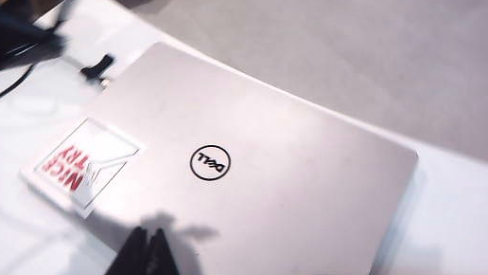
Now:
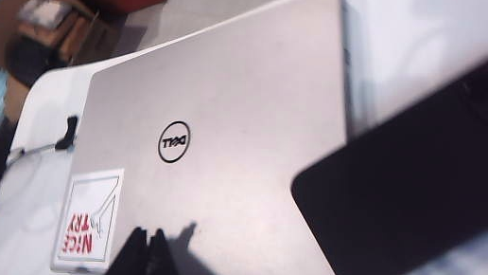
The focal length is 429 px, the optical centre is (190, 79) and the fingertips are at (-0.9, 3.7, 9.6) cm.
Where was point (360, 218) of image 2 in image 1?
out of view
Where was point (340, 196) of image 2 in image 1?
out of view
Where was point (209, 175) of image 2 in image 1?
[231, 216]
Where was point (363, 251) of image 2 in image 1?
out of view
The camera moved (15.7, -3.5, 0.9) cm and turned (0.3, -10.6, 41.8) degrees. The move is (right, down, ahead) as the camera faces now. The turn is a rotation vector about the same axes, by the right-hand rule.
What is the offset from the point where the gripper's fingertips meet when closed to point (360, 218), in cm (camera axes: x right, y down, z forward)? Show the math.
In image 1: out of view, so can't triangulate
Depth ~ 25.7 cm
Right of the camera = (x - centre x) * depth / focal length = (360 - 190) * 25.7 / 429 = 10.2 cm
Down from the camera = (y - centre y) * depth / focal length = (218 - 79) * 25.7 / 429 = 8.3 cm
From the fingertips = (right, down, depth) - fingertips = (10.2, 8.3, 25.7) - (-0.9, 3.7, 9.6) = (11.1, 4.6, 16.1) cm
Between the fingers? no
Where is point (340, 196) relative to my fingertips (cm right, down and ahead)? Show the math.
In image 1: out of view, so can't triangulate
Depth ~ 26.8 cm
Right of the camera = (x - centre x) * depth / focal length = (340 - 190) * 26.8 / 429 = 9.4 cm
Down from the camera = (y - centre y) * depth / focal length = (196 - 79) * 26.8 / 429 = 7.3 cm
From the fingertips = (right, down, depth) - fingertips = (9.4, 7.3, 26.8) - (-0.9, 3.7, 9.6) = (10.3, 3.6, 17.2) cm
Between the fingers? no
